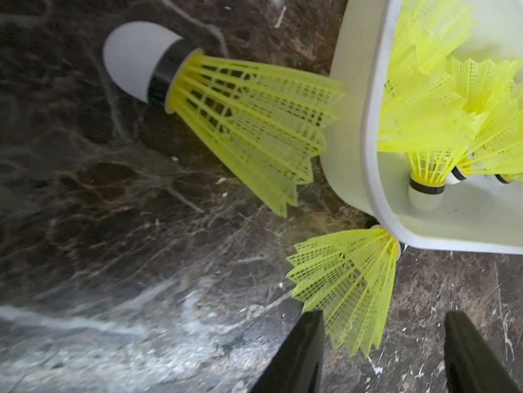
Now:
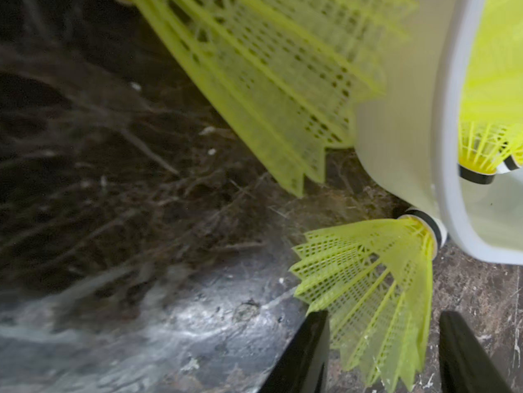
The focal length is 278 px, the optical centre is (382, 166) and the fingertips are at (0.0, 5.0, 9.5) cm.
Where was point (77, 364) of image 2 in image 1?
[144, 350]
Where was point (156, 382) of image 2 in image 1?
[195, 365]
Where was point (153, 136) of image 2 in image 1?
[186, 189]
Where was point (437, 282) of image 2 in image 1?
[414, 281]
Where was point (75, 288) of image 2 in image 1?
[142, 296]
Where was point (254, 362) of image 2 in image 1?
[264, 351]
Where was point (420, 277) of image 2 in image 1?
[388, 272]
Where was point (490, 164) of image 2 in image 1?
[438, 178]
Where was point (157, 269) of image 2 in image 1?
[192, 280]
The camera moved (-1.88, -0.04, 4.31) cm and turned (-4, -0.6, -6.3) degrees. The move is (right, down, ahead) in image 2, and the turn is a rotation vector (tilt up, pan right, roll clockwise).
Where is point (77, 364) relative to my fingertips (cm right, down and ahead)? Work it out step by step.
Same point in image 1: (144, 350)
Lens distortion: small
Without the rotation = (144, 350) rotated by (4, 0.6, 6.3) degrees = (141, 297)
Parallax in y = 297 - 364 = -67 px
Pixels from centre = 297 - 166 = 131 px
Depth = (focal length · move down - pixels from centre · move ahead) / parallax = (278 · (-0.04) - 131 · 4.31) / (-67) = (-11.12 - 564.61) / (-67) = -575.73 / (-67) = 8.6 cm
Right of the camera ≈ -9.5 cm
Down from the camera ≈ 5.8 cm
Offset = (right, down, depth) - fingertips = (-9.5, 5.8, 8.6) - (0.0, 5.0, 9.5) = (-9.5, 0.8, -0.9) cm
Between the fingers? no
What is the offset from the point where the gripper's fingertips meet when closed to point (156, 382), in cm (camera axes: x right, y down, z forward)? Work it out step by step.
Same point in image 1: (195, 365)
Lens distortion: small
Without the rotation = (195, 365) rotated by (4, 0.6, 6.3) degrees = (188, 316)
Parallax in y = 316 - 382 = -66 px
Pixels from centre = 316 - 166 = 150 px
Depth = (focal length · move down - pixels from centre · move ahead) / parallax = (278 · (-0.04) - 150 · 4.31) / (-66) = (-11.12 - 646.5) / (-66) = -657.62 / (-66) = 10.0 cm
Right of the camera ≈ -8.2 cm
Down from the camera ≈ 7.3 cm
Offset = (right, down, depth) - fingertips = (-8.2, 7.3, 10.0) - (0.0, 5.0, 9.5) = (-8.2, 2.3, 0.5) cm
Between the fingers? no
